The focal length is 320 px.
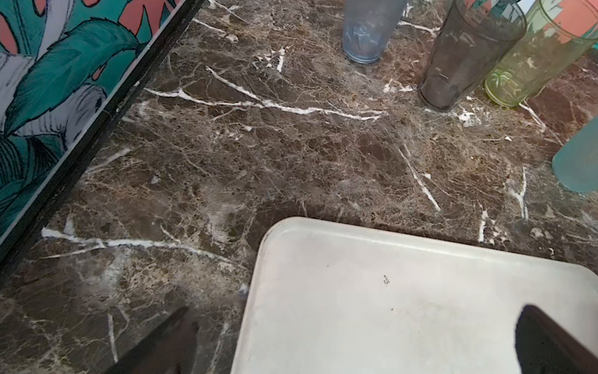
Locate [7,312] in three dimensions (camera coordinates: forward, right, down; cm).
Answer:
(31.9, -22.8, 9.0)

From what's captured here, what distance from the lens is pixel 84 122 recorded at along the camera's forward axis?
1.416 feet

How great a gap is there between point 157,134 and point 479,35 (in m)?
0.355

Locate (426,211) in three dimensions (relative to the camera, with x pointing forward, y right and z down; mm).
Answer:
(363, 147, 26)

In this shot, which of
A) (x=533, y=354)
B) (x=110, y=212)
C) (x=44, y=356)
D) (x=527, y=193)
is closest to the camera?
(x=533, y=354)

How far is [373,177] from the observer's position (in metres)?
0.376

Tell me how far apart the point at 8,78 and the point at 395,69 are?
0.415 metres

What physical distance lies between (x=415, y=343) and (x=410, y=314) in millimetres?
23

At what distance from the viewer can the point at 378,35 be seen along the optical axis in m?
0.386

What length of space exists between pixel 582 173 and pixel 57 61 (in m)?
0.598

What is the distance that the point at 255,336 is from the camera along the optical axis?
0.317 metres

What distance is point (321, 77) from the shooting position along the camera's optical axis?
1.395 ft

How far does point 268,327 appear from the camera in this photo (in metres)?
0.319

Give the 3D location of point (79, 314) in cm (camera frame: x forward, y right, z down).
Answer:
(32.0, -17.6, 9.4)

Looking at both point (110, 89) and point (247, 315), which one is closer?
point (247, 315)

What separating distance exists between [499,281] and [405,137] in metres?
0.186

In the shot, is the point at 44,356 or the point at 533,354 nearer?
the point at 533,354

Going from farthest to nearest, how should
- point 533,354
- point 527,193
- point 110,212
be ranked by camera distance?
point 527,193
point 110,212
point 533,354

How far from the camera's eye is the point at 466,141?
0.401 m

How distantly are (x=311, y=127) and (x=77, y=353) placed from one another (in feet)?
0.914

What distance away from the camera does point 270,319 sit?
0.322 metres

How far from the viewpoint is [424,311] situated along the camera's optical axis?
326 millimetres

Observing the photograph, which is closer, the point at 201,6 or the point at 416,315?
the point at 416,315
